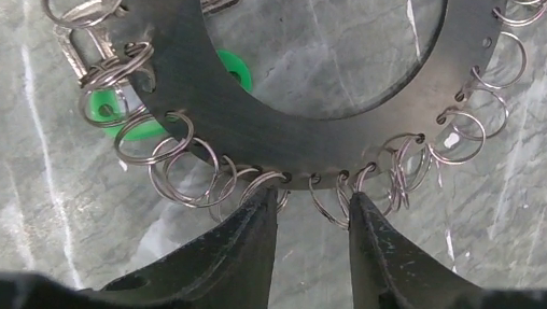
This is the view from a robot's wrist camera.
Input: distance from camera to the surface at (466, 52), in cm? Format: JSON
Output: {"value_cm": 16.9}
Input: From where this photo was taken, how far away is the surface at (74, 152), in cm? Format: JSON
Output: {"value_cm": 15.3}
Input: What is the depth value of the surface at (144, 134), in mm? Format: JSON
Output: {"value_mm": 154}
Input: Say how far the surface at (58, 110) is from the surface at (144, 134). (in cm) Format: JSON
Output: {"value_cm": 2.5}
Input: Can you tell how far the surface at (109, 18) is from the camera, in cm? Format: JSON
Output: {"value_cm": 13.9}
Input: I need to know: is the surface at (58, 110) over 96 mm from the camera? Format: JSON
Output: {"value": true}
